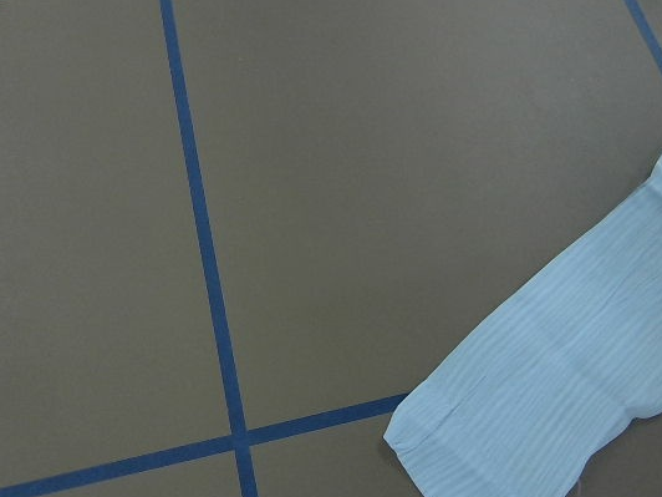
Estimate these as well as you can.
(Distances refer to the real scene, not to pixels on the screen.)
The straight-line distance between the point at [480, 194] and the point at [597, 11] is 8.4in.
The distance of the point at [523, 375] from the point at [4, 74] is about 18.1in.
The point at [247, 45] sits 19.0in from the camera.
